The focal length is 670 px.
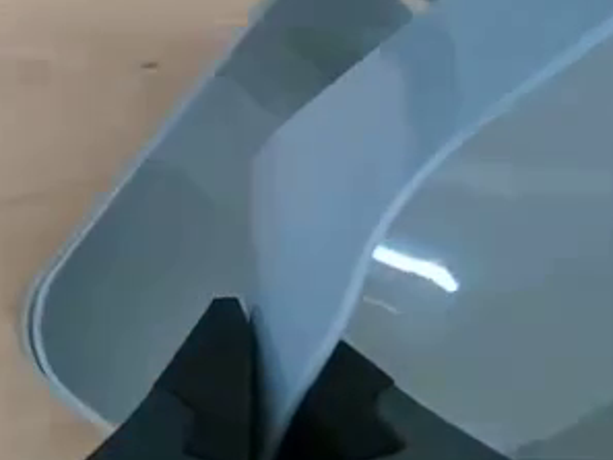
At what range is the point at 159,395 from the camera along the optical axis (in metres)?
0.07

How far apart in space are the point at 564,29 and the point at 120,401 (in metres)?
0.23

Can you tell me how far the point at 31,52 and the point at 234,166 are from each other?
0.339ft

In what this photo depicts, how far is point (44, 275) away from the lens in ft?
0.85

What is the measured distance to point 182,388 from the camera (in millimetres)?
72

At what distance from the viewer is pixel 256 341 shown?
90 millimetres

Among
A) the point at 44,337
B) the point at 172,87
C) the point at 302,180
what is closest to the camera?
the point at 302,180

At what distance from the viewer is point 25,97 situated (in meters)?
0.27

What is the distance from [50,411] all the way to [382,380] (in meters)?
0.21

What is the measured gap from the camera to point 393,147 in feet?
0.30

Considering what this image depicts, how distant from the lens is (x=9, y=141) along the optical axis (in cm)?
26.0

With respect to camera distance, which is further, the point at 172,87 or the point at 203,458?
the point at 172,87

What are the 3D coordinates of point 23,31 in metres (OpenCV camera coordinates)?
(-0.122, -0.086, 0.270)

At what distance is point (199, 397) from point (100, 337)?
0.21 metres

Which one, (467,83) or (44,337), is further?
(44,337)

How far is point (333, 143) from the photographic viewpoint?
0.10m

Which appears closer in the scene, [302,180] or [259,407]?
[259,407]

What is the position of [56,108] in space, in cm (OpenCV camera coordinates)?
(-10.8, -5.3, 27.2)

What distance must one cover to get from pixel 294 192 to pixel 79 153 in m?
0.20

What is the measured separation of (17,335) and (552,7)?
0.23 metres

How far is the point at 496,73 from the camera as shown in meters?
0.09

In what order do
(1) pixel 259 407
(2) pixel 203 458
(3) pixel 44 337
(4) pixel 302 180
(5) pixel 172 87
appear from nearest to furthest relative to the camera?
1. (2) pixel 203 458
2. (1) pixel 259 407
3. (4) pixel 302 180
4. (3) pixel 44 337
5. (5) pixel 172 87

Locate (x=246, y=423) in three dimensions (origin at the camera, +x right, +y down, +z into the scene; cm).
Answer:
(-0.6, 2.0, 6.7)
